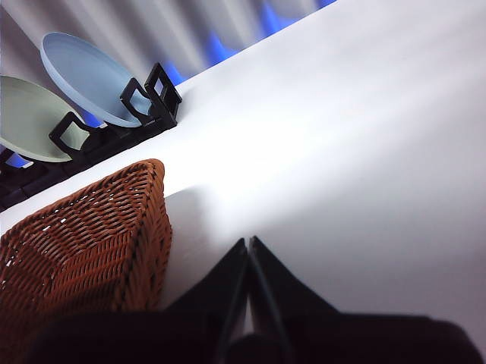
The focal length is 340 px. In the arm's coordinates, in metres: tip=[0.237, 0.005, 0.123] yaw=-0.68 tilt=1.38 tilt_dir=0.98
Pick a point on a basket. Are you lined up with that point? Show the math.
Basket: pixel (83, 243)
Spot straight below the gripper: below the image
Gap right in the image ≈ -0.230 m
Gap up in the image ≈ 0.187 m
Image right, in the arm's axes = (cos(yaw), sin(yaw)) = (cos(-0.68), sin(-0.68)) = (0.778, -0.629)
Image up, in the arm's axes = (-sin(yaw), cos(yaw)) = (0.629, 0.778)
Move = gap right × image right + gap up × image up = -0.230 × (0.778, -0.629) + 0.187 × (0.629, 0.778) = (-0.061, 0.290) m
New position = tip + move = (0.237, 0.005) + (-0.061, 0.290) = (0.176, 0.295) m
Length of the move = √((-0.061)² + 0.290²) = 0.296 m
Lined up (within 0.02 m)? 0.296 ≥ 0.02, so no
